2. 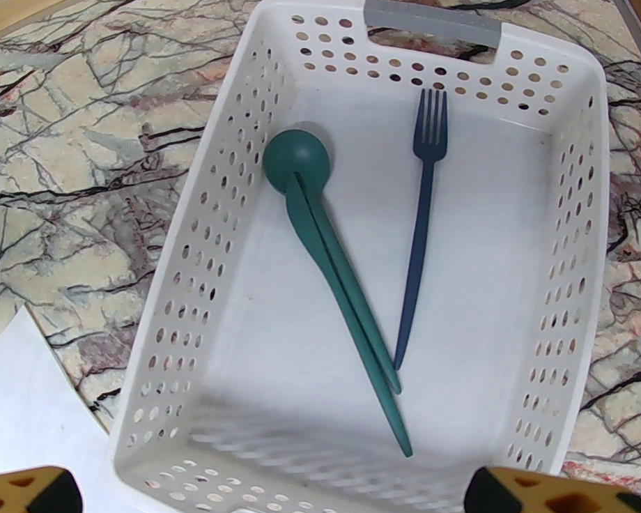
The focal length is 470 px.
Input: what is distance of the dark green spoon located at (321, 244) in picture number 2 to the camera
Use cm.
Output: Close to 28.8 centimeters.
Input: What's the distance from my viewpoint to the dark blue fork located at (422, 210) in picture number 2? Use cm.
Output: It's roughly 28.5 centimeters from the lens.
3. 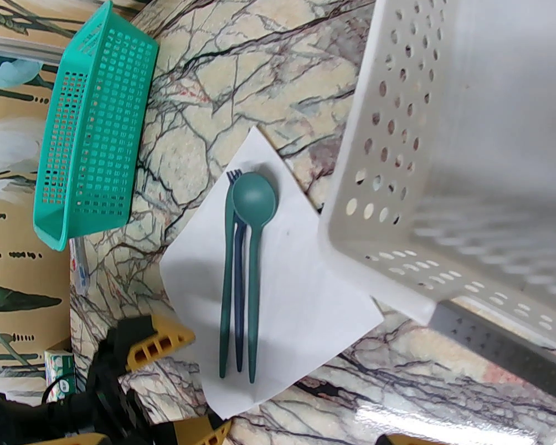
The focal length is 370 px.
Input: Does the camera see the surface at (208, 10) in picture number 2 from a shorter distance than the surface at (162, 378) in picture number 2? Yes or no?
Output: no
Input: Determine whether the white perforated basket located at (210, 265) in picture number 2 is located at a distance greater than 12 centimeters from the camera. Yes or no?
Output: yes
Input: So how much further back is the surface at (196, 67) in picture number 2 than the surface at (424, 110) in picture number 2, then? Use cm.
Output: Around 4.7 centimeters deeper.
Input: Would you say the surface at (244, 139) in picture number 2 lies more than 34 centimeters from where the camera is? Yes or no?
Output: no
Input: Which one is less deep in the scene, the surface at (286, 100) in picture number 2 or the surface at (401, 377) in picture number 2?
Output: The surface at (401, 377) in picture number 2, it seems.
